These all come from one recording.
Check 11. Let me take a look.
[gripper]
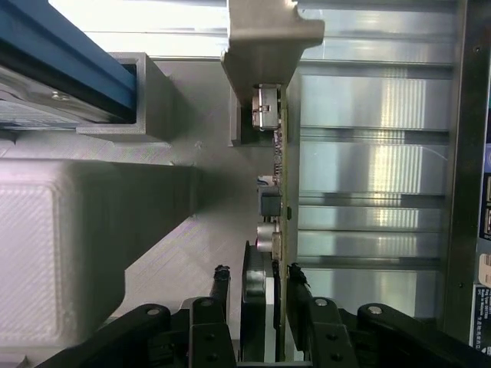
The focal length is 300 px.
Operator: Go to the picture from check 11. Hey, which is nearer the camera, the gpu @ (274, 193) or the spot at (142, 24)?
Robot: the gpu @ (274, 193)
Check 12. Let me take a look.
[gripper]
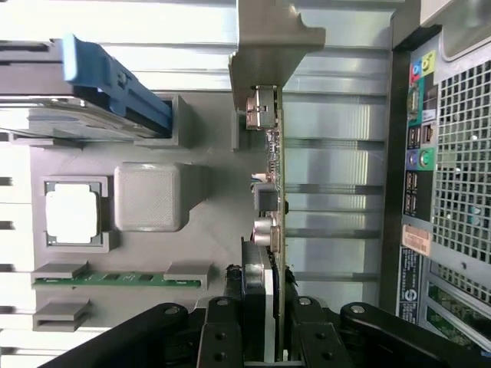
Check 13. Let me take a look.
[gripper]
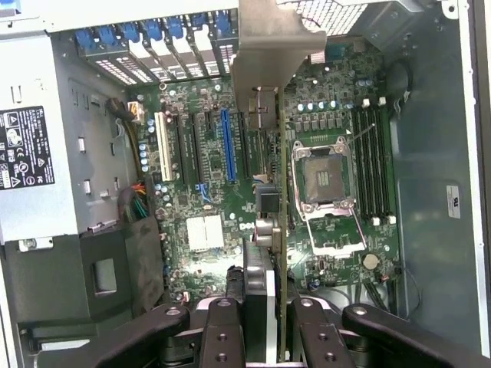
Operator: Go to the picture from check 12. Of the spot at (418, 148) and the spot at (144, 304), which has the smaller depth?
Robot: the spot at (418, 148)
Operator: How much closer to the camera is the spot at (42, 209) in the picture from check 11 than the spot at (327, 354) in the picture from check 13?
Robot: 3.4 cm
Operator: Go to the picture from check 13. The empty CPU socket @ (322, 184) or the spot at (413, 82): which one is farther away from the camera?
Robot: the empty CPU socket @ (322, 184)
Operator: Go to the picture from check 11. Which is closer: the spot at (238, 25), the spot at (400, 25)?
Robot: the spot at (238, 25)
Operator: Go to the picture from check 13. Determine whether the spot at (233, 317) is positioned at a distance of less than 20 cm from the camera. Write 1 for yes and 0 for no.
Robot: 1
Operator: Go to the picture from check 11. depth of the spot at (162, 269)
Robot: approximately 18.5 cm
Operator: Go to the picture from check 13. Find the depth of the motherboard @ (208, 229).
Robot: approximately 38.4 cm
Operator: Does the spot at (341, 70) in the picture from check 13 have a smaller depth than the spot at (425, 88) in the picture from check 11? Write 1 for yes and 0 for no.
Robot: 0
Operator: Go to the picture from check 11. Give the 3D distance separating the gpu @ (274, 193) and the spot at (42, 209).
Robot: approximately 8.0 cm
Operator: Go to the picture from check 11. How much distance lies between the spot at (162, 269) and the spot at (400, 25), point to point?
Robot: approximately 20.7 cm
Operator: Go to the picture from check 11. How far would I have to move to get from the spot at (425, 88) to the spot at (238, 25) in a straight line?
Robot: approximately 16.9 cm
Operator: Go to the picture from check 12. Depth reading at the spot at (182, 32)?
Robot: approximately 26.0 cm
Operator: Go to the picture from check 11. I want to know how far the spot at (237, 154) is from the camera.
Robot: approximately 18.1 cm
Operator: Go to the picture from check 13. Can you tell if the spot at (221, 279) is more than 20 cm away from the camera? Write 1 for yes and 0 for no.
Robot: 1
